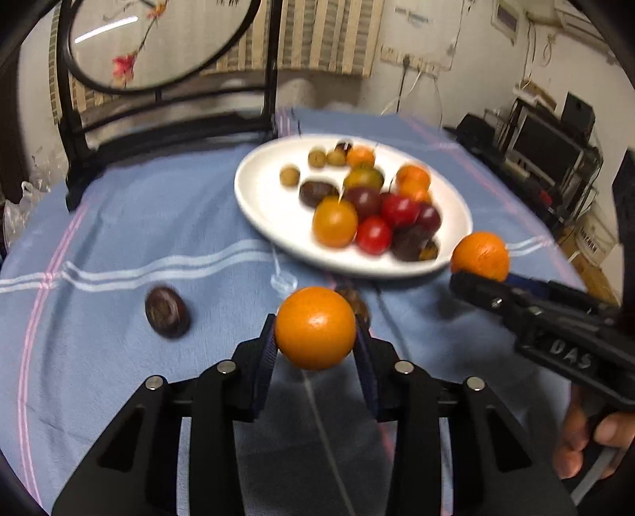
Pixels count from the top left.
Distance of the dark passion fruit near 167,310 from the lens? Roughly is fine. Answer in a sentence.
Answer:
The z-distance from the camera to the dark passion fruit near 167,310 is 5in.
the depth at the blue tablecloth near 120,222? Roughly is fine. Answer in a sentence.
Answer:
The z-distance from the camera to the blue tablecloth near 120,222 is 8in.
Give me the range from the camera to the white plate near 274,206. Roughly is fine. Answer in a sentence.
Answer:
From where the picture was taken, the white plate near 274,206 is about 9in away.
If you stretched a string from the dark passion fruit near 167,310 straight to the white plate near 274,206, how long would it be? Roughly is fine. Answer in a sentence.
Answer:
The direct distance between the dark passion fruit near 167,310 and the white plate near 274,206 works out to 6in.
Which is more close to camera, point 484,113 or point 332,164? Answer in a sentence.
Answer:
The nearer to the camera, of point 484,113 and point 332,164, is point 332,164.
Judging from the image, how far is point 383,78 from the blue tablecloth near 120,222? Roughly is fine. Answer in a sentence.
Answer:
As the crow flies, point 383,78 to the blue tablecloth near 120,222 is 45in.
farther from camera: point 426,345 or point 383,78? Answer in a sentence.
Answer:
Comparing how far point 426,345 and point 383,78 are from the camera, the farther is point 383,78.
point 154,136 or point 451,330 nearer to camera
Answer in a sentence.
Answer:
Comparing point 154,136 with point 451,330, the nearer to the camera is point 451,330.
